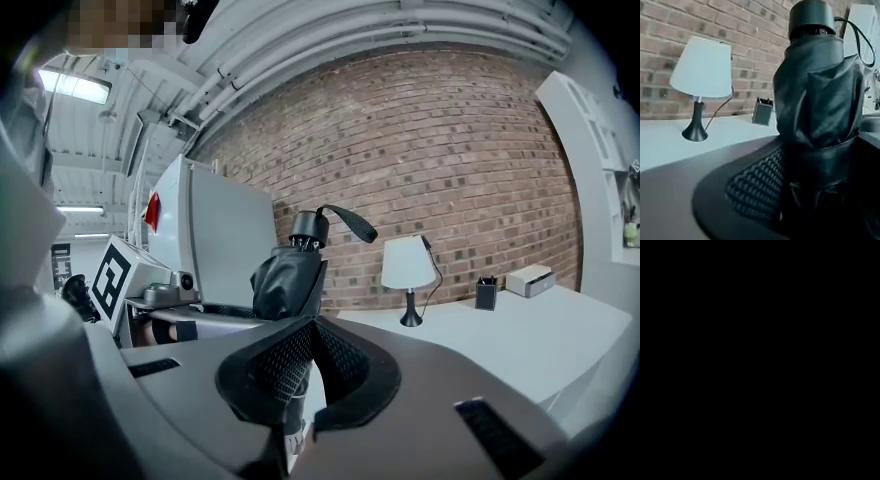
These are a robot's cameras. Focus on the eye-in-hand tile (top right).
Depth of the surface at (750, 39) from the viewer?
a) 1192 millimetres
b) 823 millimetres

b

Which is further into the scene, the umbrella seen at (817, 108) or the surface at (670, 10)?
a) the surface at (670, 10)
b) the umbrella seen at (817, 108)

a

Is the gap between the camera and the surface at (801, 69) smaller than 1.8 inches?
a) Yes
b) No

b

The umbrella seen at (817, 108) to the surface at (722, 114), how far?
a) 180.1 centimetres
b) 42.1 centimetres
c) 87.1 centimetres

c

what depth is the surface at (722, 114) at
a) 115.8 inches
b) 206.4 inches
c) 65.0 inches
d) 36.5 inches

d

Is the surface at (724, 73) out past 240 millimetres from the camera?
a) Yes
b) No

a

